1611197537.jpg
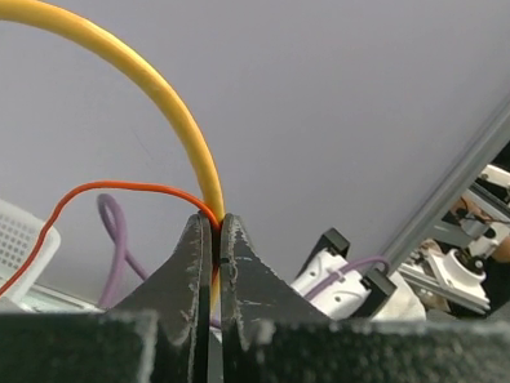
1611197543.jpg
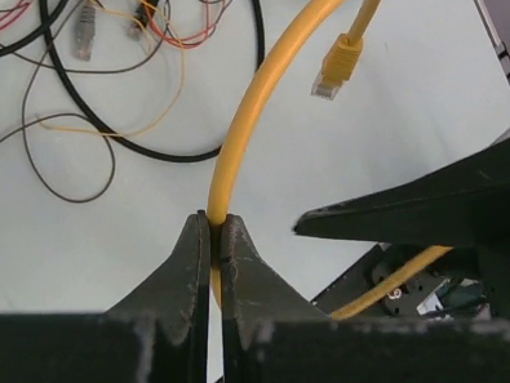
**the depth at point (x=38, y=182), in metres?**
0.381 metres

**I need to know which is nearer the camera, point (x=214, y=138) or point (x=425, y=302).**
point (x=214, y=138)

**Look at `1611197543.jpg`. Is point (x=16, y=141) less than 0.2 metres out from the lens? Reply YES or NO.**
NO

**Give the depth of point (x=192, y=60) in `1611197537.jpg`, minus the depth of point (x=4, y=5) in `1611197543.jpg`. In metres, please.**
0.298 metres

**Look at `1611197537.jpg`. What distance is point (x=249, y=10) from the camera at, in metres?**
0.635 metres

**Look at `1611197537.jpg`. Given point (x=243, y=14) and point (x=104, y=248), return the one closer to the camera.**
point (x=243, y=14)

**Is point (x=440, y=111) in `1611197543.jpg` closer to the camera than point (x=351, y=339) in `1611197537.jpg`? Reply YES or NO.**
NO

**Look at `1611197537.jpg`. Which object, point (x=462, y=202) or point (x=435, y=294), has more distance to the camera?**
point (x=435, y=294)

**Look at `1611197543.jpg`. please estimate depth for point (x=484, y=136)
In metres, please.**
0.631 metres

